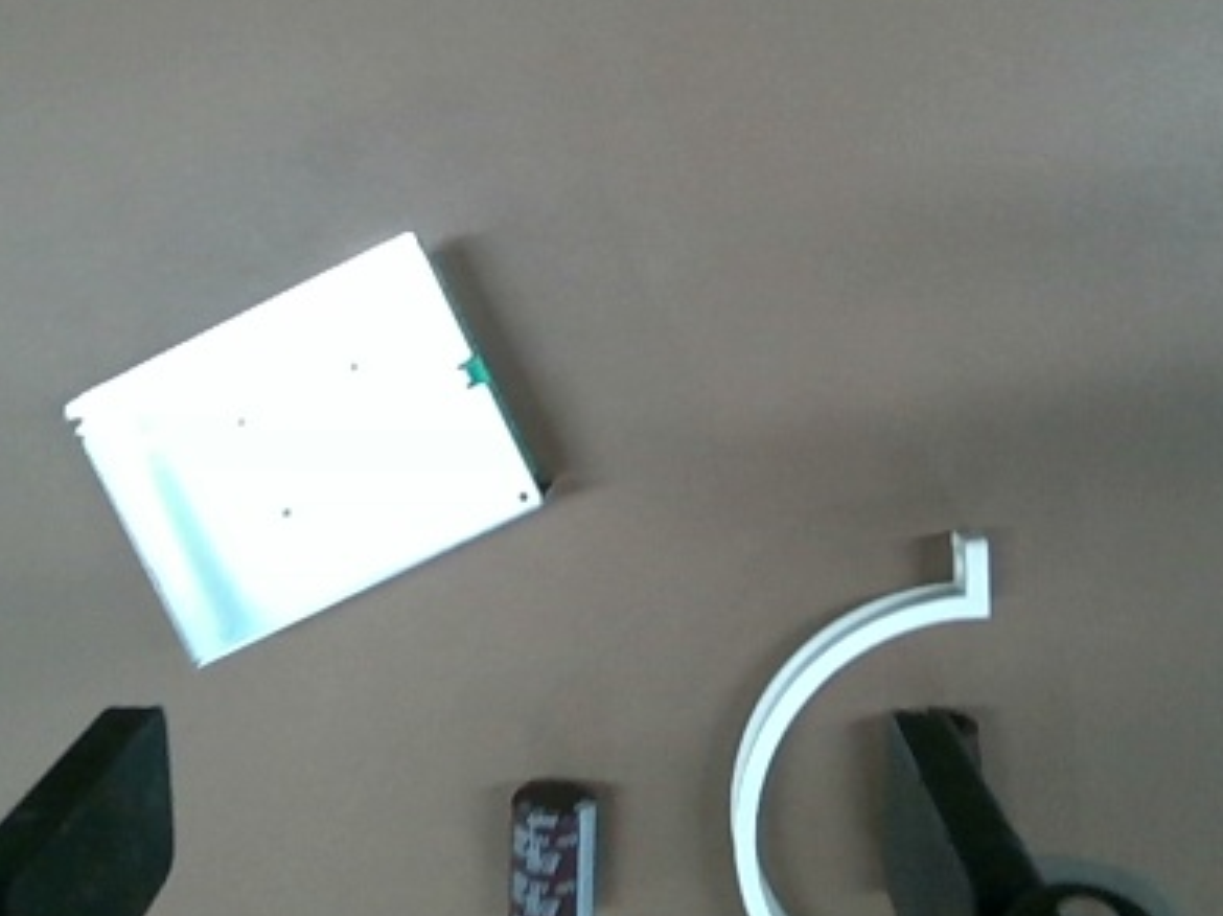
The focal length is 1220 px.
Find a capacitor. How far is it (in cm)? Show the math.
Position in the image: (553, 857)
Edges: (509, 862), (597, 862)
Apparent span = 597 - 509 = 88 px
Real span ≈ 3.0 cm
Distance from the camera = focal length × real span / apparent span = 1220 × 3.0 / 88 = 41.6 cm
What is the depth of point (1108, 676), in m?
0.423
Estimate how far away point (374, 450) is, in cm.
39.5
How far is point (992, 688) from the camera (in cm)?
42.5
